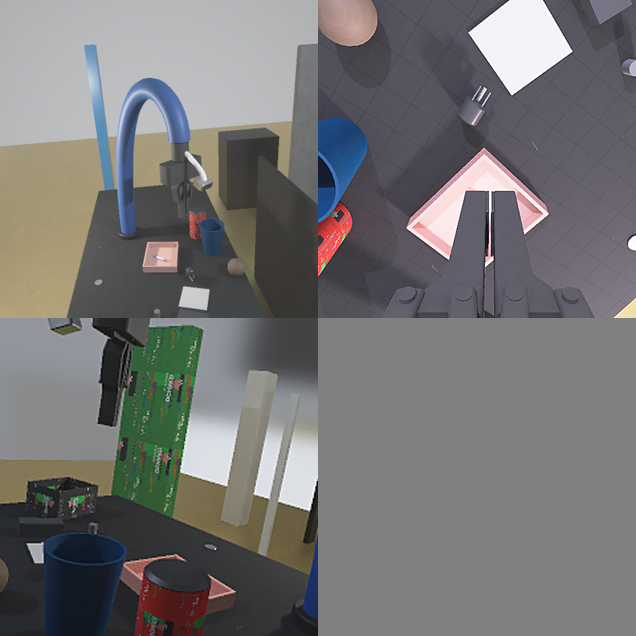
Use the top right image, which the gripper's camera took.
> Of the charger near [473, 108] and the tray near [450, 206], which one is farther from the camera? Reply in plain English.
For the tray near [450, 206] versus the charger near [473, 108], the deeper object is the tray.
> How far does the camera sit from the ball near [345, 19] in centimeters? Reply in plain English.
The ball near [345, 19] appears at a camera distance of 28.1 centimeters.
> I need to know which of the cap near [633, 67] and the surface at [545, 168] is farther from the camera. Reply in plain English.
Between the cap near [633, 67] and the surface at [545, 168], the object deeper in the scene is the surface at [545, 168].
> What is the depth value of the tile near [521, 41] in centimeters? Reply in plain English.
The photo places the tile near [521, 41] at a depth of 33.3 centimeters.
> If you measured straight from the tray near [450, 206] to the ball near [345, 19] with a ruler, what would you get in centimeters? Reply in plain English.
The straight-line distance between the tray near [450, 206] and the ball near [345, 19] is 24.2 centimeters.
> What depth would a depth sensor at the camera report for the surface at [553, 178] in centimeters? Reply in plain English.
The surface at [553, 178] sits 39.5 centimeters from the camera.
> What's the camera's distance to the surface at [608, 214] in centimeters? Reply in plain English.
From the viewpoint of this photo, the surface at [608, 214] is 41.4 centimeters away.
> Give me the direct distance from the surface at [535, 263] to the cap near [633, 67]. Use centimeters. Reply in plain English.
The distance separating the surface at [535, 263] and the cap near [633, 67] is roughly 29.5 centimeters.
